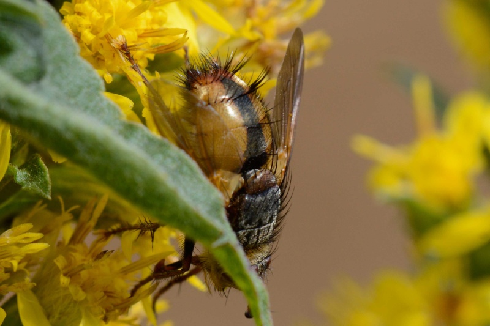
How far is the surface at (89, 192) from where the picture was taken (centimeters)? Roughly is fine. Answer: The camera is 4 cm from the surface at (89, 192).
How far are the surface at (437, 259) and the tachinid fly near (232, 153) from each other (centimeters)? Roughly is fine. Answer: Best guess: 3 cm.
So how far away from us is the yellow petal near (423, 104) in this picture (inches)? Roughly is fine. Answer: The camera is 3 in from the yellow petal near (423, 104).
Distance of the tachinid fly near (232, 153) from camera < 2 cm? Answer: No.
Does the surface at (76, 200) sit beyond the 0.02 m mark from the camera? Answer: Yes.
